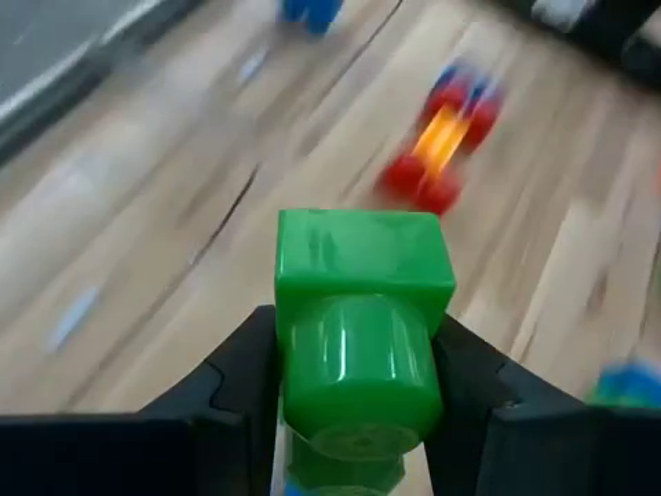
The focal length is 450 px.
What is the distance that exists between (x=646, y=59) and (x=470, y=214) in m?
0.316

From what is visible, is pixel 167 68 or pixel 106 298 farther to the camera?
pixel 167 68

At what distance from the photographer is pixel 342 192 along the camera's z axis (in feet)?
1.254

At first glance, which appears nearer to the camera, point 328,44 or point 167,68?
point 167,68

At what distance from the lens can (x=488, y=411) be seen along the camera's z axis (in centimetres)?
6.5

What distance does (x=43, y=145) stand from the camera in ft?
1.106

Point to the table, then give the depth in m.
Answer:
(132,276), 0.312 m

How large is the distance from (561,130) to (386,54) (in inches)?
7.68

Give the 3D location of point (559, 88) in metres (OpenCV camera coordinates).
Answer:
(0.247, -0.172, 0.498)

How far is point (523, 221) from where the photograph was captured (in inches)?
16.20

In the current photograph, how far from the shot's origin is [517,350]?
355mm

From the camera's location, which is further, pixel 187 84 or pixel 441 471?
pixel 187 84

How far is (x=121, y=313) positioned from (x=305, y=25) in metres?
0.336

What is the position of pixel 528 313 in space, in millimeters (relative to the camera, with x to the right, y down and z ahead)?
(160, 53, 372)

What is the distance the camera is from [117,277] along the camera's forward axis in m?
0.309

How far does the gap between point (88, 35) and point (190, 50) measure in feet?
0.293

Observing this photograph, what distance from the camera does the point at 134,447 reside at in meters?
0.034

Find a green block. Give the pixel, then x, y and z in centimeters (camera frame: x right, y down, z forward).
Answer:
(360, 338), at (0.5, 1.5, 7.6)

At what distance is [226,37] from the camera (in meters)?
0.426
